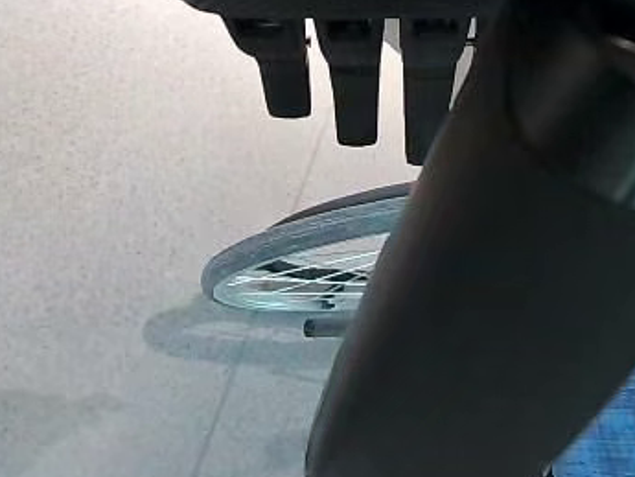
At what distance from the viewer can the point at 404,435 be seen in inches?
3.15

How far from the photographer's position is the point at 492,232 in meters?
0.06

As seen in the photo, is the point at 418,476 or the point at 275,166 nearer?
the point at 418,476

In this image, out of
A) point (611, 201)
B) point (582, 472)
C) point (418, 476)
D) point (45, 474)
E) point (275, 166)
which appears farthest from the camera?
point (275, 166)

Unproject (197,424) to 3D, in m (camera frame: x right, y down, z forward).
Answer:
(-0.129, 0.205, 0.656)

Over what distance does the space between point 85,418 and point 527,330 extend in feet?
2.00

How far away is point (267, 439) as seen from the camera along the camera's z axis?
702 mm

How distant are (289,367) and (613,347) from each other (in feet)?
2.28

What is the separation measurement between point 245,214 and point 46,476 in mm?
343

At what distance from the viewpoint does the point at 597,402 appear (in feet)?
0.22

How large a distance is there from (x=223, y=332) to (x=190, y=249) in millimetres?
106

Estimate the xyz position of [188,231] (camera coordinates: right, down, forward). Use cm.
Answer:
(-15.1, -1.0, 69.1)

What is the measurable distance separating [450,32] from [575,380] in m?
0.07

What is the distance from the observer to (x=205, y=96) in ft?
2.45

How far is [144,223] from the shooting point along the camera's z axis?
2.168ft

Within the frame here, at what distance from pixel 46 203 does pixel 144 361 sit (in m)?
0.19

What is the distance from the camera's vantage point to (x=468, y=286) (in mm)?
64

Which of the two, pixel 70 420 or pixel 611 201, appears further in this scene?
pixel 70 420

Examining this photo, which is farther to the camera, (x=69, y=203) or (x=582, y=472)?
(x=69, y=203)

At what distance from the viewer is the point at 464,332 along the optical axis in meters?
0.07

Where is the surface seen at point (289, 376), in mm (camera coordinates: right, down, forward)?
(-33, 175, 736)

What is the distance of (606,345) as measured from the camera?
0.202 ft

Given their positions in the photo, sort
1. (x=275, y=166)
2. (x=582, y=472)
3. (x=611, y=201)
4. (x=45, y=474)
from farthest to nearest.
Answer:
1. (x=275, y=166)
2. (x=45, y=474)
3. (x=582, y=472)
4. (x=611, y=201)
